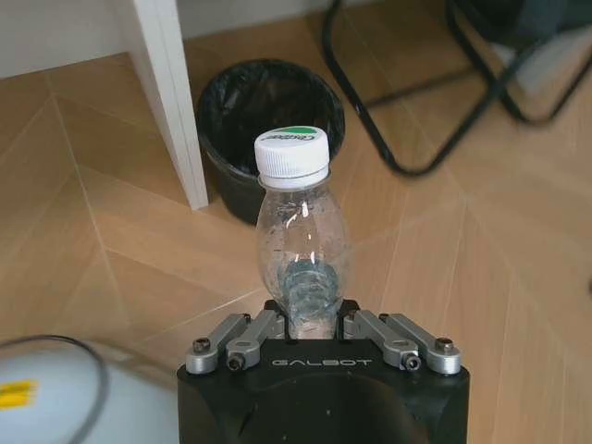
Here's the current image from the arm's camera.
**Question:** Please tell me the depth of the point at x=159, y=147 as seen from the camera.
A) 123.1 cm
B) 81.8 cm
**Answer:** B

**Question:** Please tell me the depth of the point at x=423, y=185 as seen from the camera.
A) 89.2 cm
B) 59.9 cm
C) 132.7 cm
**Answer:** A

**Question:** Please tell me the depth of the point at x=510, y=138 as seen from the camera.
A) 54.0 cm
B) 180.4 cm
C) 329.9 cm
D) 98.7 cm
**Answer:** D

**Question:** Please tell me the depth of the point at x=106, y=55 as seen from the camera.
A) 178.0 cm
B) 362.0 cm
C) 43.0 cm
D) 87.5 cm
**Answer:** D

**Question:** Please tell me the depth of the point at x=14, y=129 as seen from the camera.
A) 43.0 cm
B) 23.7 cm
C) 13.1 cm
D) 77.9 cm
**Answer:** D

